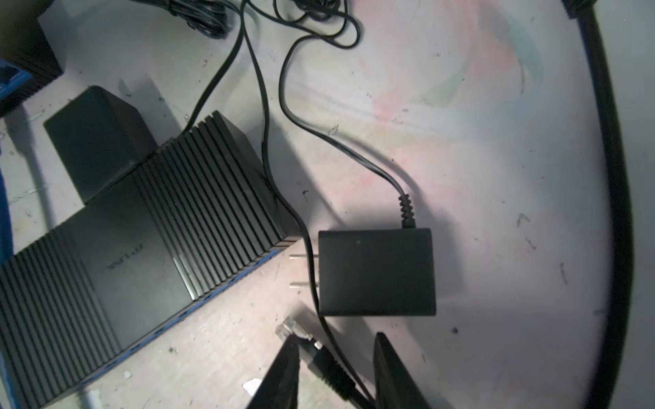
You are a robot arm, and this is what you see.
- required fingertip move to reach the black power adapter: right by 19 mm, up by 25 mm, forward by 16 mm
